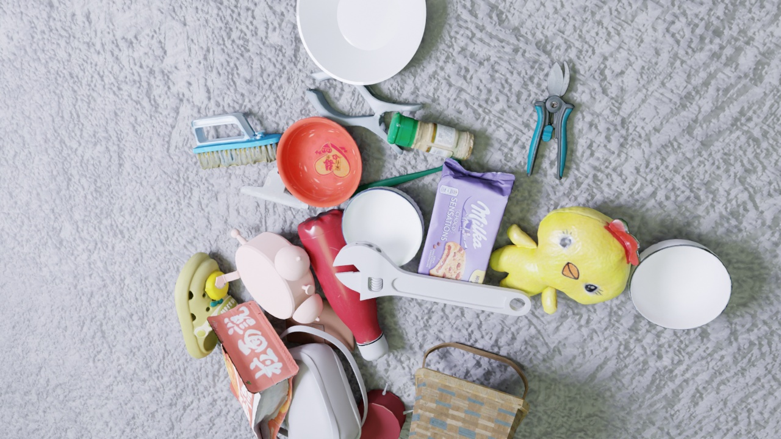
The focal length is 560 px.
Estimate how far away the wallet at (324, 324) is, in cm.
91.4
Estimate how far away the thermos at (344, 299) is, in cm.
84.3
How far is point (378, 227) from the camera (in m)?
0.77
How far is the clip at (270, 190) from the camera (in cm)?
85.6
